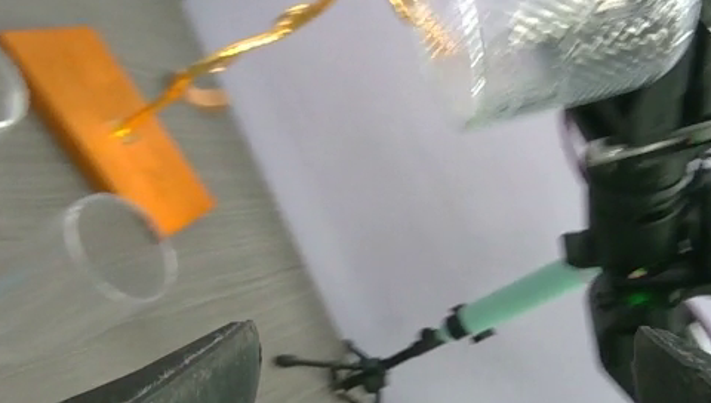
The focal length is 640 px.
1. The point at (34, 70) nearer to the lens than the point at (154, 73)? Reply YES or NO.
YES
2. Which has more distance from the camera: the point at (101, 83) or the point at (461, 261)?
point at (461, 261)
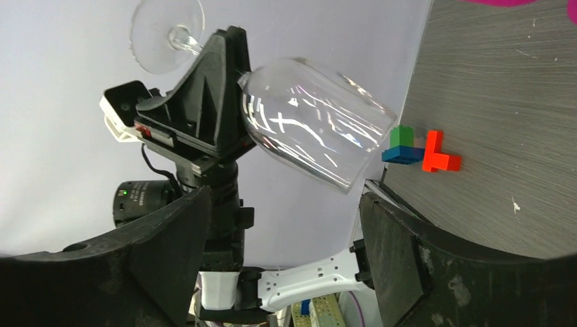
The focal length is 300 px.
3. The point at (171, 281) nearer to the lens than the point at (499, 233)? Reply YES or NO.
YES
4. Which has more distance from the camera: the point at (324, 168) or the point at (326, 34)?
point at (326, 34)
